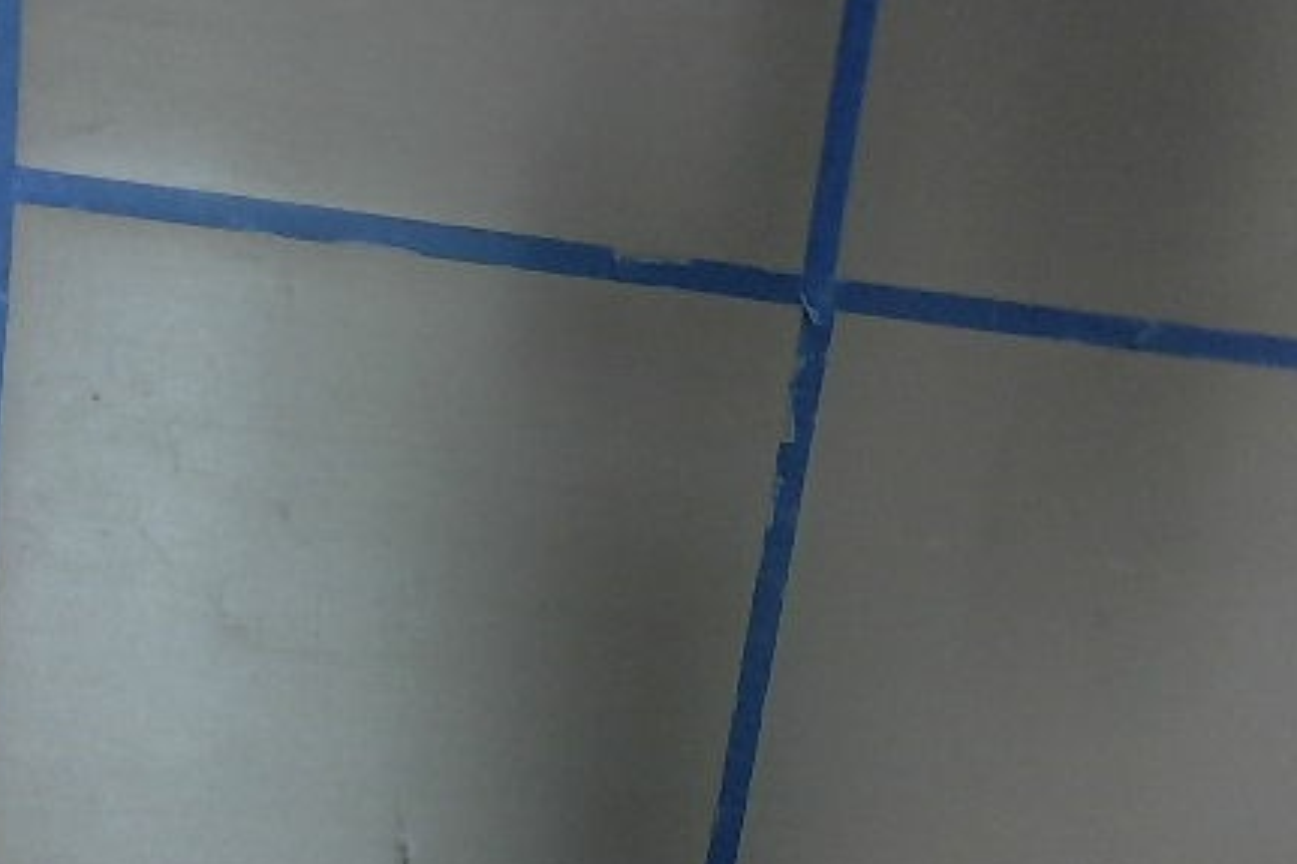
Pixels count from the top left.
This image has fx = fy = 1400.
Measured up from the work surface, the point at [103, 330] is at 0.000m.
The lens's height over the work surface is 0.412m.
